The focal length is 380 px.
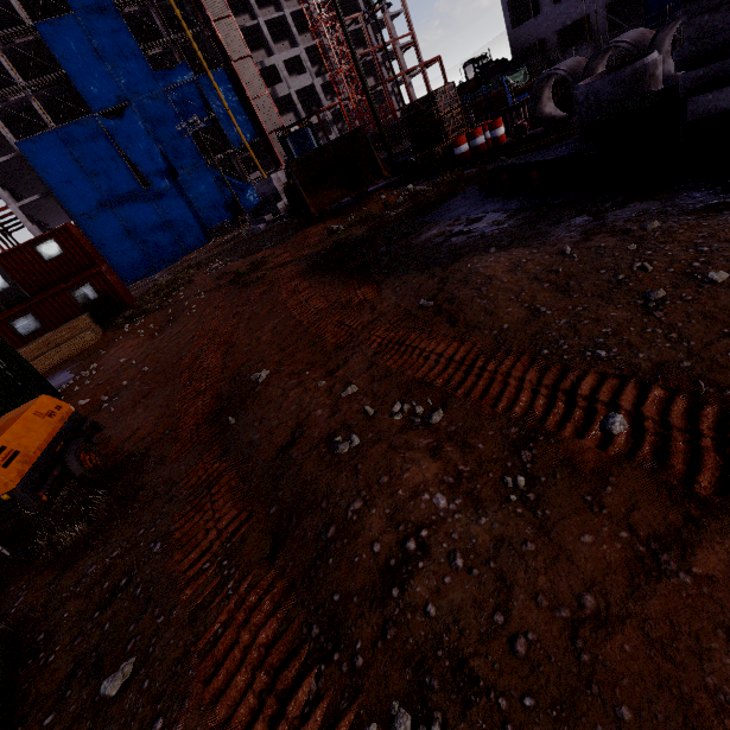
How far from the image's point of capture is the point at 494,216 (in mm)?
7734

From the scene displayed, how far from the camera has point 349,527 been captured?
2.58 meters

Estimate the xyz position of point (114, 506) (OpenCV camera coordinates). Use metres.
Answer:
(-2.84, 1.60, 4.35)

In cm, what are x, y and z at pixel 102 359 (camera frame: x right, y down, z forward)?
(-835, -19, 1214)

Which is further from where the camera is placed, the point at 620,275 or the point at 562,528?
the point at 620,275

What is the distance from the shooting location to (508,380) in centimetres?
331

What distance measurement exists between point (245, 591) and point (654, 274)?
15.2 ft

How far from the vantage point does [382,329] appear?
5.44m

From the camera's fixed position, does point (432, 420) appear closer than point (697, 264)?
Yes

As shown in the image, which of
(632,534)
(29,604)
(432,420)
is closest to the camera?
(632,534)

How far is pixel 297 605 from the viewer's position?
2.46 metres

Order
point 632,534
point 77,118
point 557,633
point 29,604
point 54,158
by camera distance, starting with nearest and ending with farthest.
point 557,633, point 632,534, point 29,604, point 54,158, point 77,118

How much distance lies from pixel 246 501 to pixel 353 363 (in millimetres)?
2116

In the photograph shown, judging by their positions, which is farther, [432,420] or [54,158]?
[54,158]

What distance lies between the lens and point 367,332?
5569 mm

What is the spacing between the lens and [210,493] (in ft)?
12.5

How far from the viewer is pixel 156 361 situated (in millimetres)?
9888

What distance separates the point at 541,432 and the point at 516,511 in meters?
0.69

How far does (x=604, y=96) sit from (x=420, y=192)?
572 centimetres

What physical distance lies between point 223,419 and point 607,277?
5043mm

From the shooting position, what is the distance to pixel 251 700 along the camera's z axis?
6.95ft

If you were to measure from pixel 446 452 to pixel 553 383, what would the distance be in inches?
41.7

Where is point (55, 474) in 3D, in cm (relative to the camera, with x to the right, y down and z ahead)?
(-364, 128, 450)
